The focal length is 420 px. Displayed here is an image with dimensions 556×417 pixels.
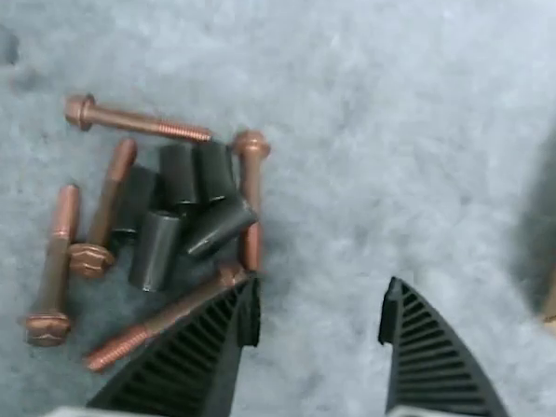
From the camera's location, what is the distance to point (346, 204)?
0.700 ft

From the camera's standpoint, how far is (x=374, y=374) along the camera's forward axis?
17.9 centimetres

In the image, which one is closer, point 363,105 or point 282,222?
point 282,222

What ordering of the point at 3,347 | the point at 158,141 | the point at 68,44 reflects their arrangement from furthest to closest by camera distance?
1. the point at 68,44
2. the point at 158,141
3. the point at 3,347

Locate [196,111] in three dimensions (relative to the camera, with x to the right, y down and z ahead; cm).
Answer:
(-4.5, -5.3, 23.1)

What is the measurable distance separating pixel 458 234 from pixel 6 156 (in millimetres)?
227

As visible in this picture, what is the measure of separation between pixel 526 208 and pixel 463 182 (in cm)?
3.6

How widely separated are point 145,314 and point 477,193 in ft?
0.587

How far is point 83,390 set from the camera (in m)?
0.167

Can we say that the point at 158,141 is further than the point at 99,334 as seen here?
Yes

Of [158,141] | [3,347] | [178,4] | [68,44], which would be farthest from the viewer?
[178,4]

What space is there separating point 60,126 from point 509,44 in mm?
288

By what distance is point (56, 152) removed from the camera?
0.692ft

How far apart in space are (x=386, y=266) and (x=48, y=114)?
0.613 feet

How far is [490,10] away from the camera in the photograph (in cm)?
30.0

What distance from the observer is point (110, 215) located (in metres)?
0.190

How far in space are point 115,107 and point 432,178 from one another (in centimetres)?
17.4

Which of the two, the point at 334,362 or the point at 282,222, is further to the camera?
the point at 282,222

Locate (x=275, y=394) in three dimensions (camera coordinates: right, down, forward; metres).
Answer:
(-0.001, 0.076, 0.173)

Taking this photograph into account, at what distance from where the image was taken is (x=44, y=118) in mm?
219

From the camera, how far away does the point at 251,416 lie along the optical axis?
16.8 centimetres

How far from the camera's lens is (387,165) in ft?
0.747

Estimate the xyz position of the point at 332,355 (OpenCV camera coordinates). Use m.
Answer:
(0.024, 0.064, 0.181)
